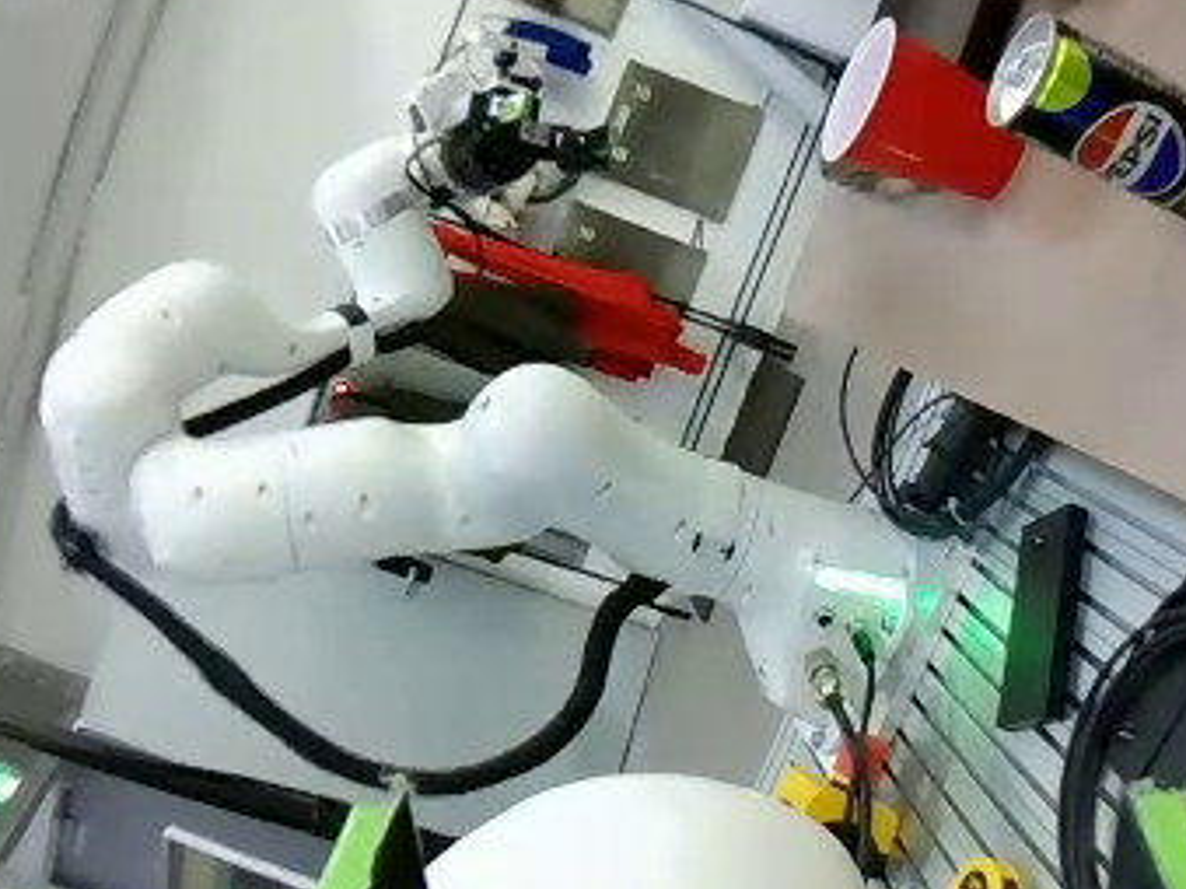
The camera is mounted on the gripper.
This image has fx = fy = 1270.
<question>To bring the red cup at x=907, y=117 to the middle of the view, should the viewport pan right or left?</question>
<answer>right</answer>
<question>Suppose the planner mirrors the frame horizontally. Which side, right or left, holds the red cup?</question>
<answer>left</answer>
